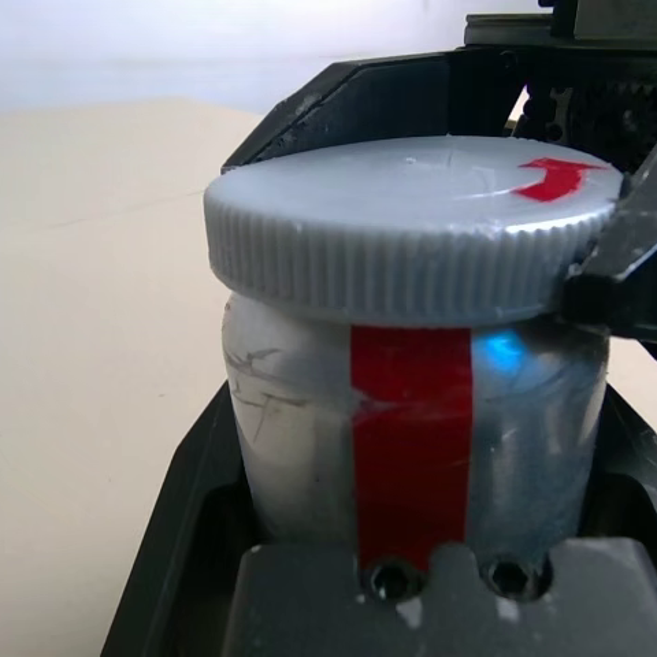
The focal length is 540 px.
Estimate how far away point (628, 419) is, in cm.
8.9
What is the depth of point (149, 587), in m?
0.066
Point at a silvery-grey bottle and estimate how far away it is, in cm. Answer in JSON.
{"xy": [409, 412], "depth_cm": 6.5}
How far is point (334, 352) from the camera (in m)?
0.065
